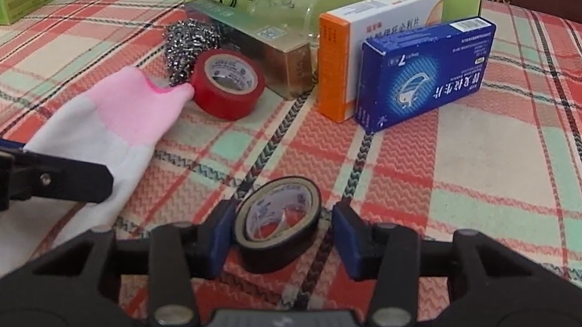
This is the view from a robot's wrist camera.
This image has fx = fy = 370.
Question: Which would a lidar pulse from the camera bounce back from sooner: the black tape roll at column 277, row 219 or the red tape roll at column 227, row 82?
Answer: The black tape roll.

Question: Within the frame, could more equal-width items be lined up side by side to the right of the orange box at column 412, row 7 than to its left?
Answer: No.

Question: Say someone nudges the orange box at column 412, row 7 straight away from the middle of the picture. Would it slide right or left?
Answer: Right.

